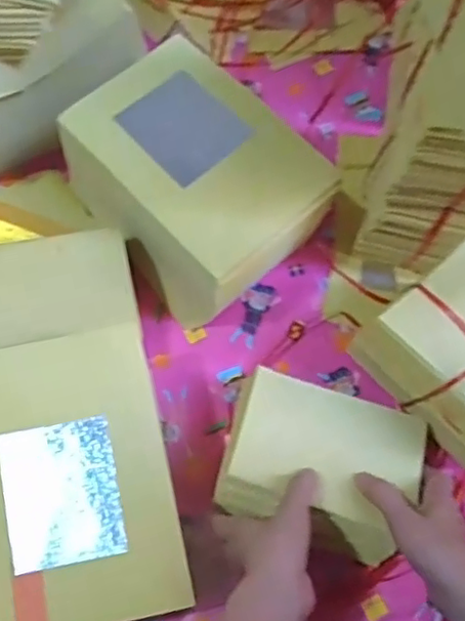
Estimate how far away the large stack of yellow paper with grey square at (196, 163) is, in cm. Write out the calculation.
Edge pixels: (120, 72), (275, 266)
Actual span ~ 25.8 cm
Span in the image = sqrt((275 - 120)**2 + (266 - 72)**2) = 248 px
Focal length ~ 640 px
Distance from the camera = focal length * actual span / span in the image = 640 * 25.8 / 248 = 66.6 cm
